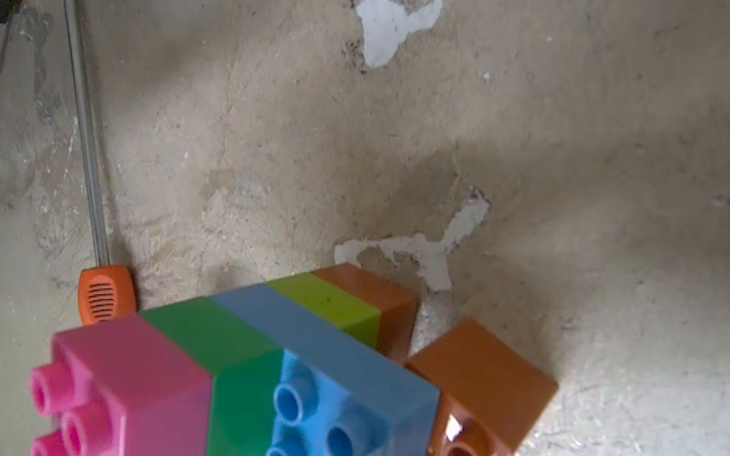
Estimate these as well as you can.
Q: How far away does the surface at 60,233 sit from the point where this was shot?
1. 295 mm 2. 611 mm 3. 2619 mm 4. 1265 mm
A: 1
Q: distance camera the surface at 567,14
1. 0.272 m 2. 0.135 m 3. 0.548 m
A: 2
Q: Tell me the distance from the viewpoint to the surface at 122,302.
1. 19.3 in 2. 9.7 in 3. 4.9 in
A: 2
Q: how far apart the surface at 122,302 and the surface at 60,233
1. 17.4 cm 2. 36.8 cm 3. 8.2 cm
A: 3
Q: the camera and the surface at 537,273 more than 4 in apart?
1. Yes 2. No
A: 1
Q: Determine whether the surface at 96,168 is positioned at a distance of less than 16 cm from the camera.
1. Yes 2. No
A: 2
